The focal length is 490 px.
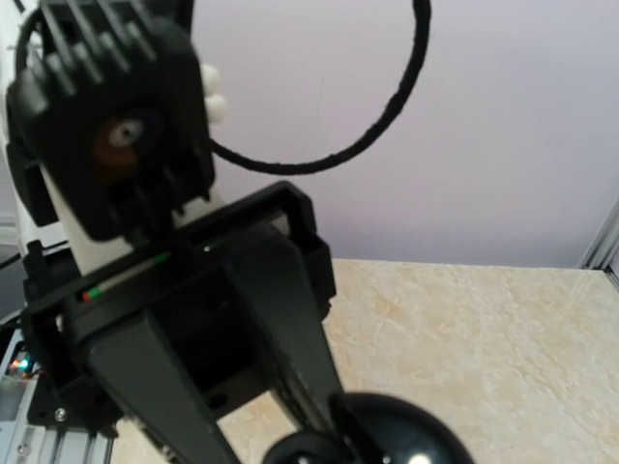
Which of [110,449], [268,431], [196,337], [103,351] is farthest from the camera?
[268,431]

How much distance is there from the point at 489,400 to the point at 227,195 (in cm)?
41.6

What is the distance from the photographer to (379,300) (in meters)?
0.619

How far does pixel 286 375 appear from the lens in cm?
12.2

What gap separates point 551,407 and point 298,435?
1.707 feet

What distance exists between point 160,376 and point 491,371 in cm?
51.4

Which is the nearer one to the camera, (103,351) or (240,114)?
(103,351)

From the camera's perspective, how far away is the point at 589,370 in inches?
22.15

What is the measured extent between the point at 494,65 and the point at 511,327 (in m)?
0.335

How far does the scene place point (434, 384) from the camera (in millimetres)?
522

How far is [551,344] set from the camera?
0.592 m

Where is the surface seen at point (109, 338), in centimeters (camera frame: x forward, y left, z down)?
(12.1, 5.0, 2.8)

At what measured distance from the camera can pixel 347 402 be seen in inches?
3.76

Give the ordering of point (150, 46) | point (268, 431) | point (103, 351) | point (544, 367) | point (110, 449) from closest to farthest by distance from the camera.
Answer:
point (150, 46)
point (103, 351)
point (110, 449)
point (268, 431)
point (544, 367)

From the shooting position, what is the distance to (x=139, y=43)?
0.258ft

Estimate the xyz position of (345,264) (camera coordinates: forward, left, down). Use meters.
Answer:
(0.666, -0.056, 0.043)

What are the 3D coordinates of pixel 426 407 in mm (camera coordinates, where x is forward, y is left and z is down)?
(495, -128, 184)

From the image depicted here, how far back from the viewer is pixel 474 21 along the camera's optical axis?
0.538 meters

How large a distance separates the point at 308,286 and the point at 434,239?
0.645 meters

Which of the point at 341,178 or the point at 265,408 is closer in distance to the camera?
the point at 265,408

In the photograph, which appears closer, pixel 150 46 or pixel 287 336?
pixel 150 46

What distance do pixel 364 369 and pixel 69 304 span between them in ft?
1.426

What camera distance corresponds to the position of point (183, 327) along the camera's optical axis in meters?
0.139
